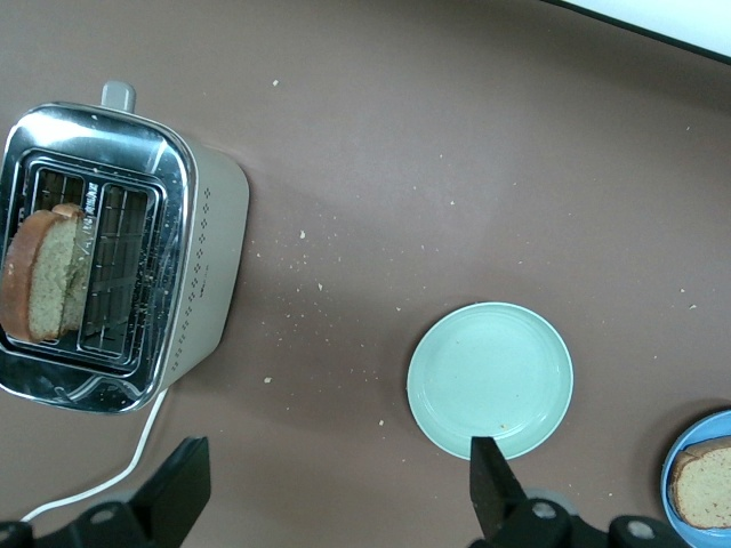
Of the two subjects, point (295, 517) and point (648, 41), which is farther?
point (295, 517)

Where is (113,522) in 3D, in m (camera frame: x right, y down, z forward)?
(-0.059, 0.056, 0.101)

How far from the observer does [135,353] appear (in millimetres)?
362

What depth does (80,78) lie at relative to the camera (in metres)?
0.51

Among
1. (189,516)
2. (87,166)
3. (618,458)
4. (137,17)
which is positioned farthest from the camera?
(618,458)

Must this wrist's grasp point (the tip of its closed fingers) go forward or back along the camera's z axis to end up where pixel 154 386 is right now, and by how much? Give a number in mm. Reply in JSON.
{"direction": "forward", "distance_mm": 205}

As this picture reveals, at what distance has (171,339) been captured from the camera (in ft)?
1.21

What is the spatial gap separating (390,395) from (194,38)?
1.578 ft

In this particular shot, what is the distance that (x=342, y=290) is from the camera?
537 millimetres

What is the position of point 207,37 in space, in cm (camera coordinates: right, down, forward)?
(-18.5, -27.7, 50.3)

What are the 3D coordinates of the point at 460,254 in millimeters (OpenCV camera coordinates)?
(110, -30, 532)

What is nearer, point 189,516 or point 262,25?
point 189,516

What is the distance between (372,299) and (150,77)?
367mm

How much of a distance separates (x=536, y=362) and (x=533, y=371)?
12 millimetres

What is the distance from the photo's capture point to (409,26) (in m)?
0.50

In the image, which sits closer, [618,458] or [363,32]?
[363,32]

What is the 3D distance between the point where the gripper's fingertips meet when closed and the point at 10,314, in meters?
0.28

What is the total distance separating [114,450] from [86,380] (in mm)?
258

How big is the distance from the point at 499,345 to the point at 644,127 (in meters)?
0.31

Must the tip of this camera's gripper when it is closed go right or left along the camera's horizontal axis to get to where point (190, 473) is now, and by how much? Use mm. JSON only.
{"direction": "left", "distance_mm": 44}

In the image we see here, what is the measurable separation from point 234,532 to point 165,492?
1.797ft

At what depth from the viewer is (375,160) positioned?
51.9 centimetres

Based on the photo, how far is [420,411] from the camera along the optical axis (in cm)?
53.9

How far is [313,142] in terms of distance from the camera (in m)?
0.52

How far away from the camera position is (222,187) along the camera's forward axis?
1.368 ft

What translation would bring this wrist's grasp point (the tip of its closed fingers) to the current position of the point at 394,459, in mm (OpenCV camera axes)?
(43, 168, 398)

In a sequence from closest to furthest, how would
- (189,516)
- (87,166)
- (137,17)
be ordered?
(189,516), (87,166), (137,17)
